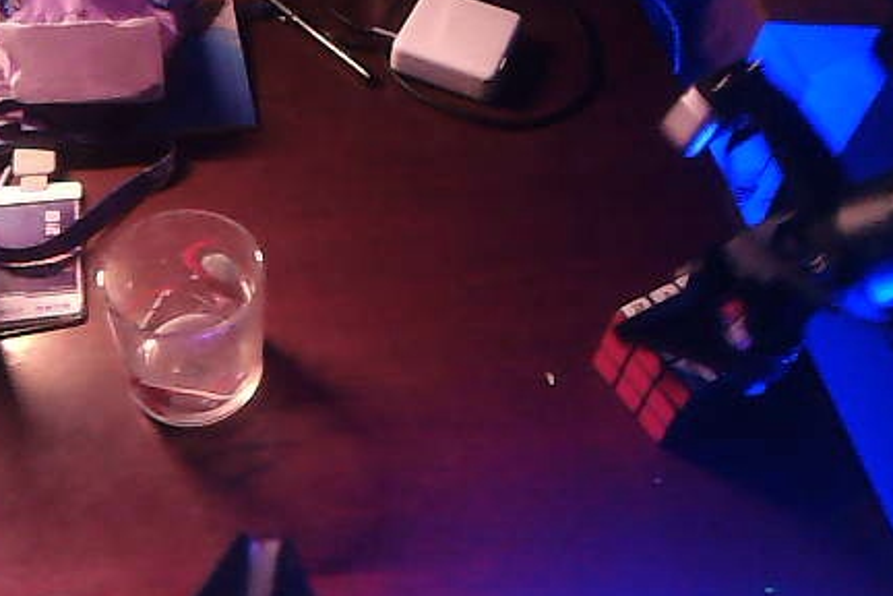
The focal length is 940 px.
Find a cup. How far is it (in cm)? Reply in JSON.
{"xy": [180, 276], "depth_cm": 51.2}
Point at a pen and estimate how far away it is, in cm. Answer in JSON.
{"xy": [290, 17], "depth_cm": 72.9}
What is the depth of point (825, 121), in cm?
78.2
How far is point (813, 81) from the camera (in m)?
0.752
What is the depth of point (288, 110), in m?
0.667
